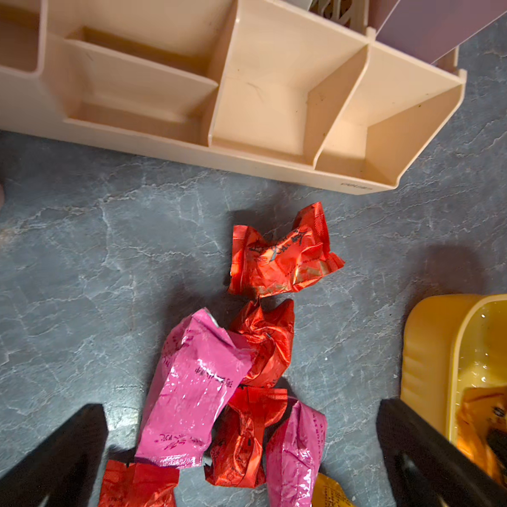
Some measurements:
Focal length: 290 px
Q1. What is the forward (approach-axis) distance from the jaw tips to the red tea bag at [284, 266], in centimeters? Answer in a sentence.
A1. Only counting the approach direction, the red tea bag at [284, 266] is forward of the fingertip plane by 12.9 centimeters.

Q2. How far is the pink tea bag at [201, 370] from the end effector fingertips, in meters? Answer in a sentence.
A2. The pink tea bag at [201, 370] sits 0.093 meters from the gripper's fingertips.

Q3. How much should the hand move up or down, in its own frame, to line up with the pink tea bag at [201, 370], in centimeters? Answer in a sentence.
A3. The gripper's vertical error to the pink tea bag at [201, 370], expressed in its own frame, is 5.7 centimeters down.

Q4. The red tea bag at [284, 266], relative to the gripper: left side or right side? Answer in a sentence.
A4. To reach the red tea bag at [284, 266], the hand has to go right.

